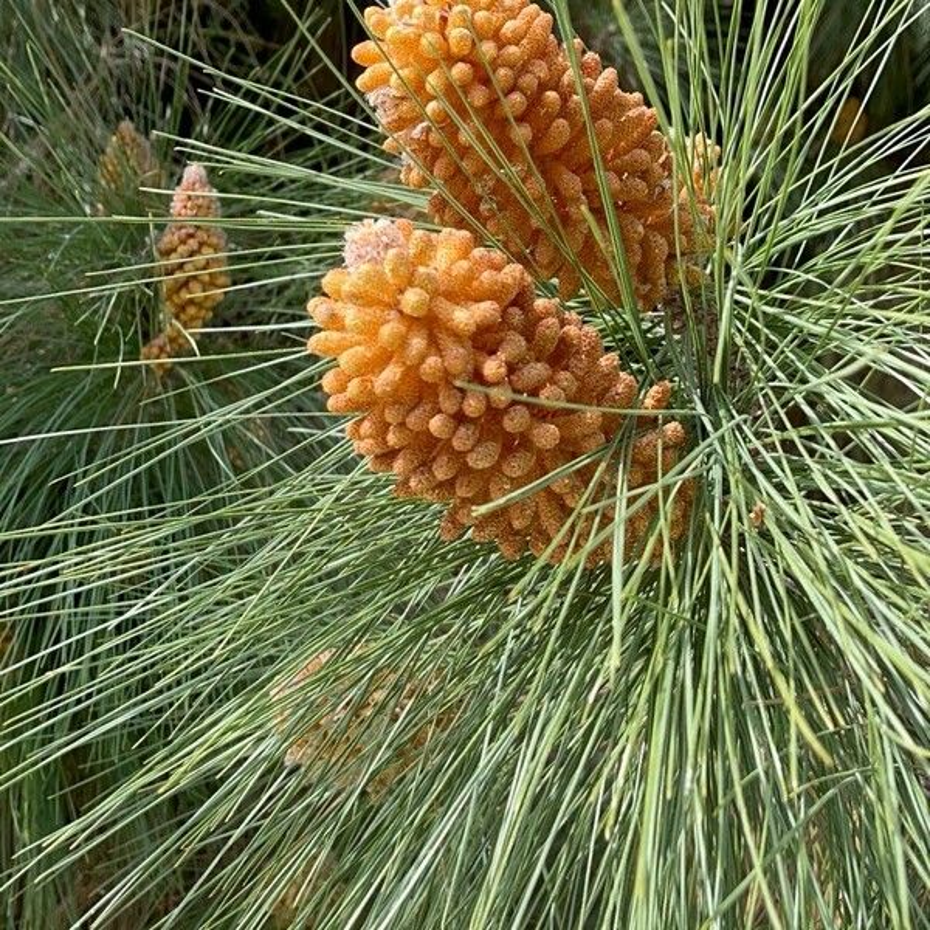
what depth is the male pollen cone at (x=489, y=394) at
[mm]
431 millimeters.

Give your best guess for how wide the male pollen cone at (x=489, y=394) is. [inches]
2.0 inches.

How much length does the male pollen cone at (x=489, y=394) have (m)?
0.090 meters.

